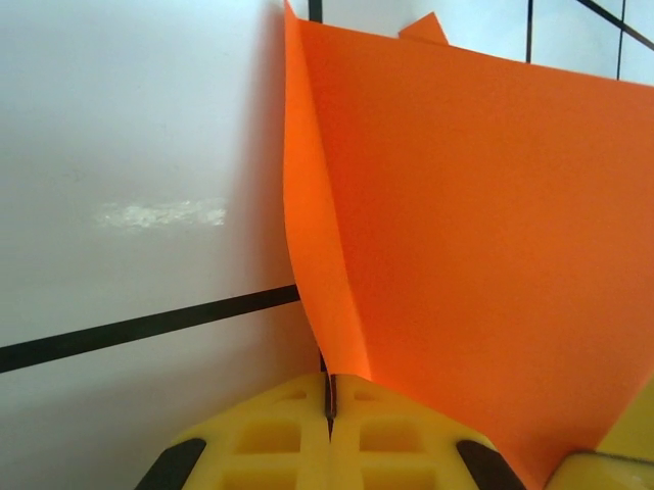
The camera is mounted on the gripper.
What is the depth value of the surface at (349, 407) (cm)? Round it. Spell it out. seven centimetres
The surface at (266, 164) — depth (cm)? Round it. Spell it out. nine centimetres
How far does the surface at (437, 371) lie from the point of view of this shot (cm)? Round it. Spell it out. ten centimetres
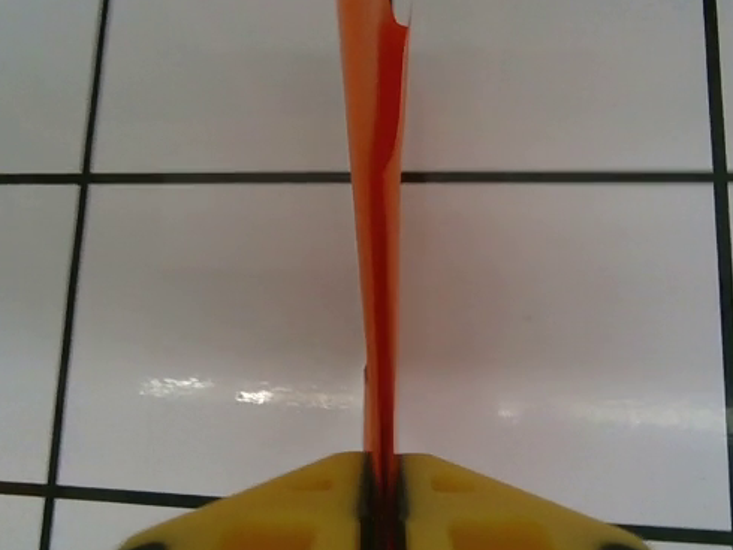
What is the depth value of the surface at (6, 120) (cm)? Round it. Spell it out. twenty centimetres
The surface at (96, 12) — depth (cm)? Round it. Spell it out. twenty-one centimetres
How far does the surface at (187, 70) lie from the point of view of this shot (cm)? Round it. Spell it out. twenty centimetres
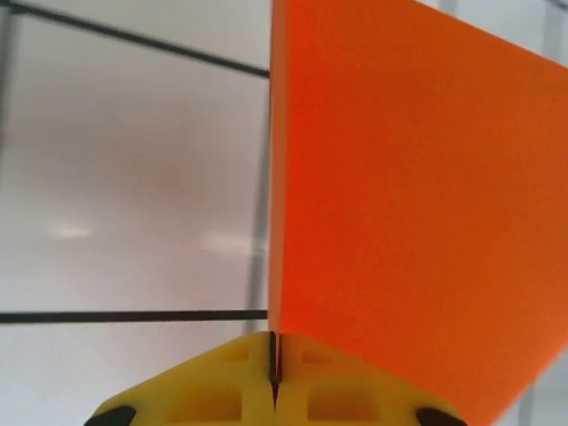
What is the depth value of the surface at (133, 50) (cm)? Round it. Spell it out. sixteen centimetres
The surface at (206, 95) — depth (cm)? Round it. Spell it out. seventeen centimetres
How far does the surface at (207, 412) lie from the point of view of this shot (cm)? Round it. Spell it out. seven centimetres
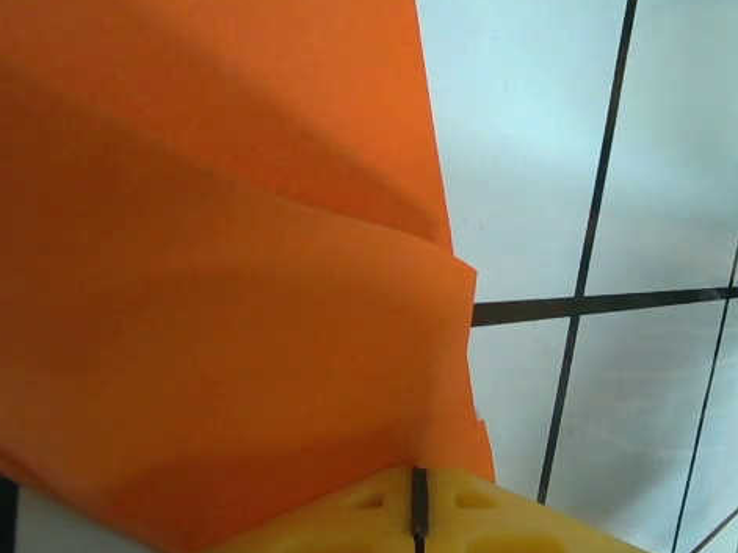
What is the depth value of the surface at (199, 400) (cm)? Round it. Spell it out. seven centimetres
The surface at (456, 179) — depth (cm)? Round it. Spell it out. nine centimetres
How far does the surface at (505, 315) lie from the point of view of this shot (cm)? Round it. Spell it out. eleven centimetres
